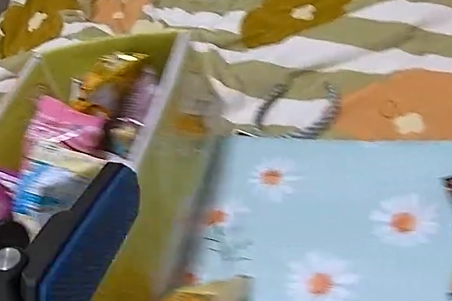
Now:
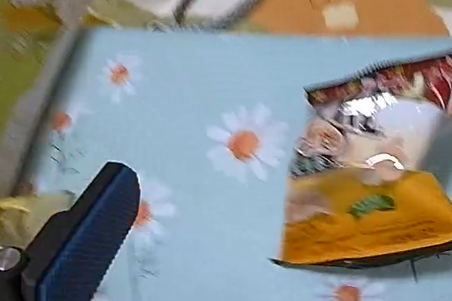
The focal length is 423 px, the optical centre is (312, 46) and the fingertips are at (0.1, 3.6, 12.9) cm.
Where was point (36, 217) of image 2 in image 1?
[226, 299]
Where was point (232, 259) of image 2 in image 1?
out of view
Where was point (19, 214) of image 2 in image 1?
[210, 298]
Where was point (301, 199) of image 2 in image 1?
out of view
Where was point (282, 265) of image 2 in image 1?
out of view
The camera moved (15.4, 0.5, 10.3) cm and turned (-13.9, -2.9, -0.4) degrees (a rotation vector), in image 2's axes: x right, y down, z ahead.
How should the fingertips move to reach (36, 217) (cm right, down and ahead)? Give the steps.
In image 1: (226, 299)
Lens distortion: too large to triangulate
Estimated depth ≈ 25.1 cm
Right of the camera ≈ -21.0 cm
Down from the camera ≈ 13.0 cm
Offset = (right, down, depth) − fingertips = (-21.0, 13.0, 25.1) − (0.1, 3.6, 12.9) = (-21.1, 9.4, 12.2) cm
If I closed now, would that point be between the fingertips? no
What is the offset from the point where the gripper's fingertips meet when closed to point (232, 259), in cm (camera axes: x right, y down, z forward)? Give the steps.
In image 1: out of view, so can't triangulate
Estimated depth ≈ 24.5 cm
Right of the camera ≈ -5.2 cm
Down from the camera ≈ 13.8 cm
Offset = (right, down, depth) − fingertips = (-5.2, 13.8, 24.5) − (0.1, 3.6, 12.9) = (-5.3, 10.2, 11.6) cm
If I closed now, would that point be between the fingertips? no
